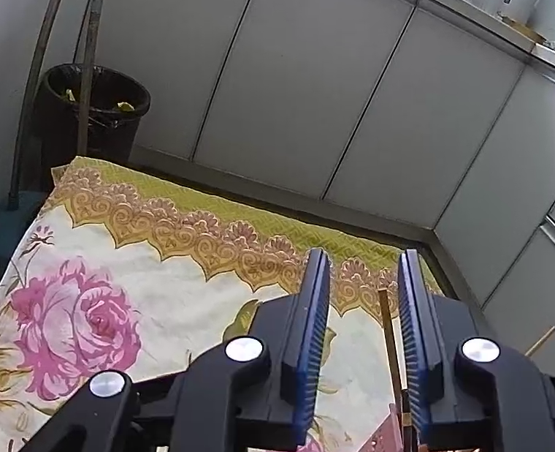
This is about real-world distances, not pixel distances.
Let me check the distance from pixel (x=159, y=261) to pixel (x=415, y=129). 0.93 metres
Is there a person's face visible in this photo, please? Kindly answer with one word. No
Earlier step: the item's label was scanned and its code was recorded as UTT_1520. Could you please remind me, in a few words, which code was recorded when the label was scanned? UTT_1520
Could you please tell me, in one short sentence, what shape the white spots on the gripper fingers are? The white spots are oval.
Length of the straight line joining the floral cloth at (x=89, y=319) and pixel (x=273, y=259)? 0.28 metres
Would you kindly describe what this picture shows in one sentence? Two dark gripper fingers reach over a table covered with a flowery cloth, with a black bin and grey panels behind it.
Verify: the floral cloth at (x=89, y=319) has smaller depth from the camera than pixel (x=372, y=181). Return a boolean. true
